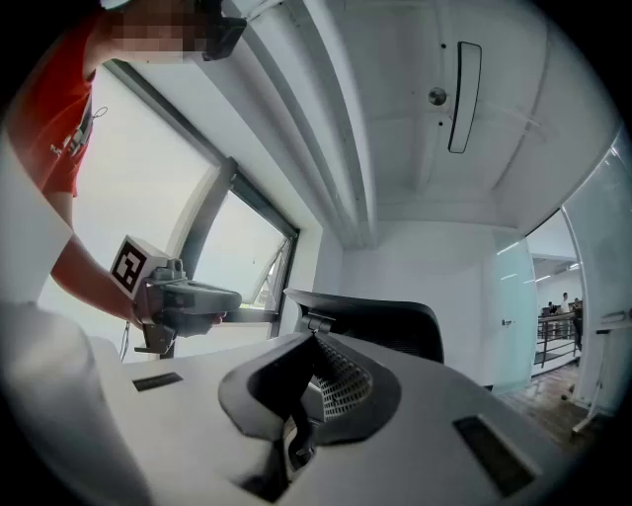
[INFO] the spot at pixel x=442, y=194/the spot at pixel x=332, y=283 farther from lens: The spot at pixel x=442, y=194.
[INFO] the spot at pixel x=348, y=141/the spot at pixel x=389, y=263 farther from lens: The spot at pixel x=389, y=263.
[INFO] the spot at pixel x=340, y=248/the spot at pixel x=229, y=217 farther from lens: The spot at pixel x=340, y=248.
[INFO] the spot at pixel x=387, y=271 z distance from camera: 219 centimeters.
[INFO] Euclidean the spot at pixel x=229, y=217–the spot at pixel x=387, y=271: 219 centimeters.
